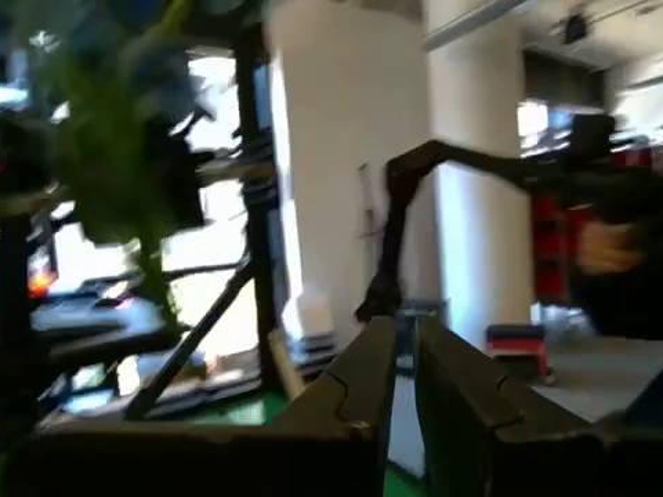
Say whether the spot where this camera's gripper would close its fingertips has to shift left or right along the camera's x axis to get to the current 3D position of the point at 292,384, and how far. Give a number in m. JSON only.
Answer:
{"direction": "left", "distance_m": 0.082}

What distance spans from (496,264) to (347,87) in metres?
1.908

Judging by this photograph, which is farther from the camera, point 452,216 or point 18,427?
point 452,216

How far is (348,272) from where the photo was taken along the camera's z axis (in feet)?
12.642

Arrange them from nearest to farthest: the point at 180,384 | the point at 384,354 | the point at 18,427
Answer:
1. the point at 384,354
2. the point at 18,427
3. the point at 180,384

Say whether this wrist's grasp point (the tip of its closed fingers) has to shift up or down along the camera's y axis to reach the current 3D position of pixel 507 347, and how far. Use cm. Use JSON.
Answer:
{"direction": "down", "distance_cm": 68.9}

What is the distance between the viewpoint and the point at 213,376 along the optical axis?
2.745ft

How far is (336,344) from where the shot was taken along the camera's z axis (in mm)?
3805

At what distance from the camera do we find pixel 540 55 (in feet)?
15.090

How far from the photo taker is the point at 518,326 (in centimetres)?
311.1

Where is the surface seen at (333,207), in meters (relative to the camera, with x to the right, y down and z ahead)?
(0.024, -0.342, 3.803)

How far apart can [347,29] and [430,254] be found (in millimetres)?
2021

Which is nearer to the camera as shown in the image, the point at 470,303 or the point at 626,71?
the point at 470,303

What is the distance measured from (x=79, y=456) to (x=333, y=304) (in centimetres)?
380.8

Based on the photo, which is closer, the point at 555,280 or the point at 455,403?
the point at 455,403

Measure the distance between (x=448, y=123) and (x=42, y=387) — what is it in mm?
3279

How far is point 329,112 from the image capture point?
3755 mm

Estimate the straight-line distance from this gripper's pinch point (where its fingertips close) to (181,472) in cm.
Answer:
7.8

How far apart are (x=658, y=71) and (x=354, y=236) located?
11.534 ft

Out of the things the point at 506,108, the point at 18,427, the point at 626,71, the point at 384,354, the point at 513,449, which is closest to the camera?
the point at 513,449

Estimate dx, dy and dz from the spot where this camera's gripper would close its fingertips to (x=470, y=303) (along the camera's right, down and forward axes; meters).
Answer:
(1.086, 0.414, 3.367)

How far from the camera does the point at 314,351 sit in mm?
3655

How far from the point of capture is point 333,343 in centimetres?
374.7

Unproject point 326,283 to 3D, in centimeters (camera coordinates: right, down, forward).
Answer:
(-3.4, 30.0, 381.0)

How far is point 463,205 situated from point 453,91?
34.27 inches

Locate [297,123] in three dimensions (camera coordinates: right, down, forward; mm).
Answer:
(-271, -1025, 3715)

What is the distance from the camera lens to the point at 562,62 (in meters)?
4.656
